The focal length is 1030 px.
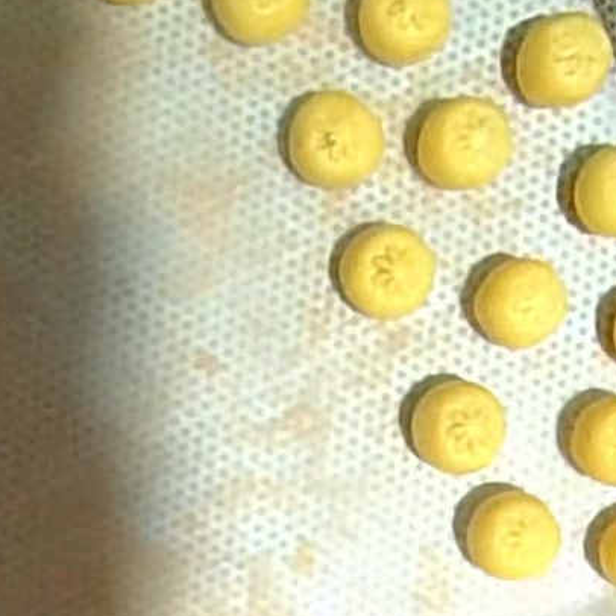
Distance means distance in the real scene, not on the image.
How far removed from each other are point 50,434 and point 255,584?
0.083 metres

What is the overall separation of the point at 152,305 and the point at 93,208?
0.036m

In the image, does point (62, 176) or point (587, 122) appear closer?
point (62, 176)

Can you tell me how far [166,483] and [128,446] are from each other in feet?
0.056

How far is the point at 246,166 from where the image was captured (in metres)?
0.339

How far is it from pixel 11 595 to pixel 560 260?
0.692 ft

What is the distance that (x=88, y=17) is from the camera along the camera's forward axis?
1.094ft

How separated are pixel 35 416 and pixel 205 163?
3.86 inches

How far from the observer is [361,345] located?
0.341 metres

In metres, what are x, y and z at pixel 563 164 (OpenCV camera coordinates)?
(0.083, -0.046, 0.357)

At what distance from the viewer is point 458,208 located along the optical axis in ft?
1.148

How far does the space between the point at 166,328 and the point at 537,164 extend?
0.441 feet

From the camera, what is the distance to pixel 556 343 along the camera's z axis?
354mm

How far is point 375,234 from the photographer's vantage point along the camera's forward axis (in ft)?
1.065

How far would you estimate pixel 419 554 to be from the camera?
339mm

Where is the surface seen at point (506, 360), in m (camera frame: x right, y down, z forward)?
(0.065, 0.018, 0.349)

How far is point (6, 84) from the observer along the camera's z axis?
1.072 feet

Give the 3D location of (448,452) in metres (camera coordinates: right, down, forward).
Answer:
(0.043, 0.045, 0.323)

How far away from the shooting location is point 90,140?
1.083ft

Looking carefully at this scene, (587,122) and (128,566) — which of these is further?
(587,122)
